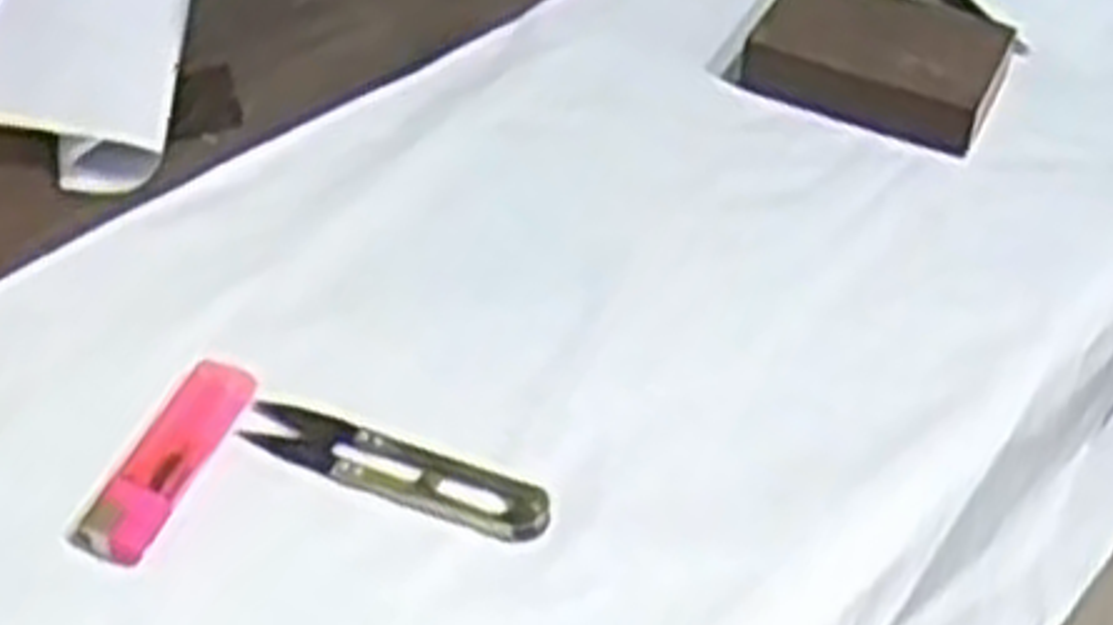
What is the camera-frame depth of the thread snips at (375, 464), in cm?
54.5
